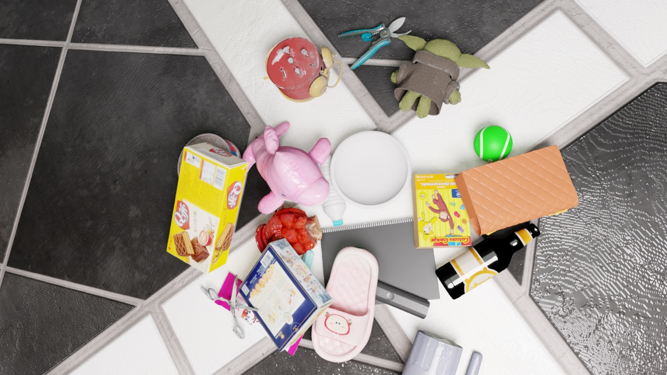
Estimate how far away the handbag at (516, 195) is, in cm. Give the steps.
Edges: (464, 205), (569, 174)
True size ≈ 18.4 cm
Apparent size = √((569 - 464)² + (205 - 174)²) = 109 px
Focal length ≈ 480 px
Depth = focal length · true size / apparent size = 480 · 18.4 / 109 = 81.0 cm
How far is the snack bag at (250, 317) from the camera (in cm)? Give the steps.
Edges: (222, 286), (295, 352)
True size ≈ 19.0 cm
Apparent size = √((295 - 222)² + (352 - 286)²) = 98 px
Depth = focal length · true size / apparent size = 480 · 19.0 / 98 = 93.1 cm
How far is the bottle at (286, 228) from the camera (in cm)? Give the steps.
Edges: (255, 232), (322, 232)
True size ≈ 12.6 cm
Apparent size = 322 - 255 = 67 px
Depth = focal length · true size / apparent size = 480 · 12.6 / 67 = 90.3 cm
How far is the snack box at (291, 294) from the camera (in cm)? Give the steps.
Edges: (257, 260), (309, 327)
True size ≈ 15.0 cm
Apparent size = √((309 - 257)² + (327 - 260)²) = 85 px
Depth = focal length · true size / apparent size = 480 · 15.0 / 85 = 84.7 cm
